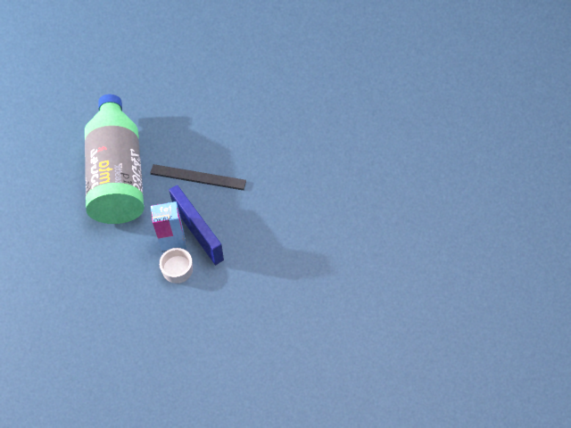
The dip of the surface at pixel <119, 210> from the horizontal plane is 90 degrees.
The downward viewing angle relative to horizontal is 59 degrees.
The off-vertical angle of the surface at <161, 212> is 90 degrees.
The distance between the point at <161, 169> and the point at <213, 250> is 6 in.
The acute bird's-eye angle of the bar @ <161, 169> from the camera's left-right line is 11 degrees.
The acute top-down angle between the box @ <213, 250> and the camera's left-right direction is 55 degrees.
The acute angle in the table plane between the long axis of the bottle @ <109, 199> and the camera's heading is 12 degrees.
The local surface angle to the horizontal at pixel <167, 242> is 90 degrees.
